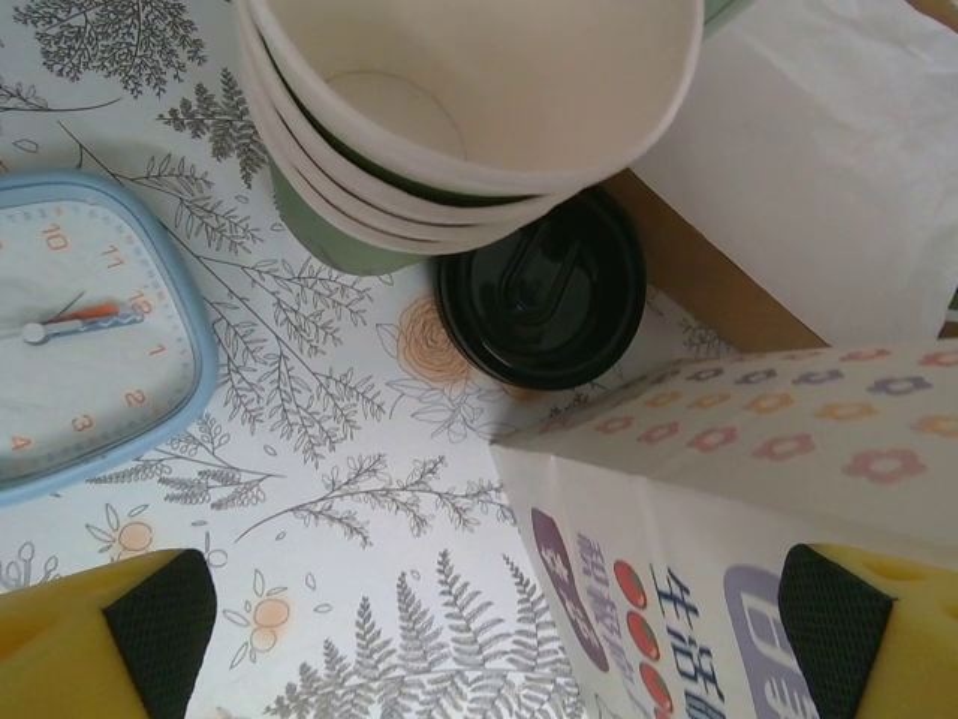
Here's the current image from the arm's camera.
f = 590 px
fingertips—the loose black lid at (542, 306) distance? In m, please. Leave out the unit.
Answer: 0.173
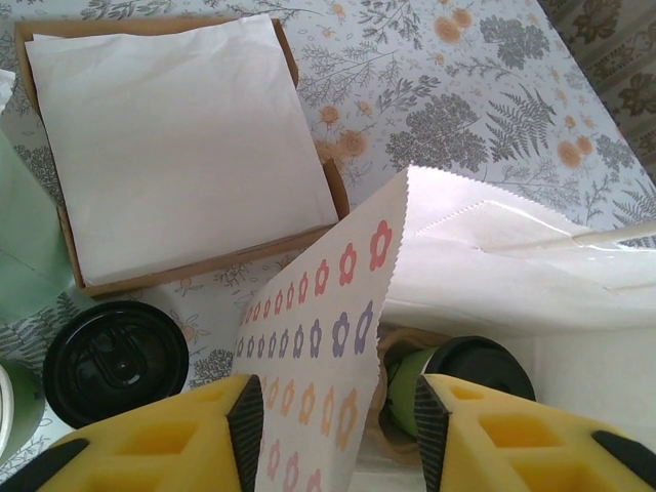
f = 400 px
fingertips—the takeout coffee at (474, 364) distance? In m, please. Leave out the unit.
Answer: 0.203
